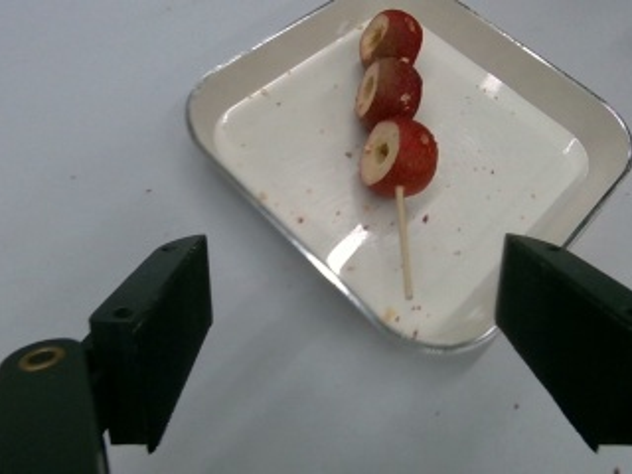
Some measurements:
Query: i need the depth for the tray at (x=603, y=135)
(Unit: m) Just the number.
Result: 0.193
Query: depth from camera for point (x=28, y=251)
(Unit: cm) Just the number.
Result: 15.8
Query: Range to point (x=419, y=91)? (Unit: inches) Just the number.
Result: 6.9
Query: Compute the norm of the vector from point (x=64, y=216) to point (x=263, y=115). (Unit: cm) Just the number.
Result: 9.3
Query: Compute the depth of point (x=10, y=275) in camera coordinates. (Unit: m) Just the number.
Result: 0.154
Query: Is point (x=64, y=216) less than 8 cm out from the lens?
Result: no
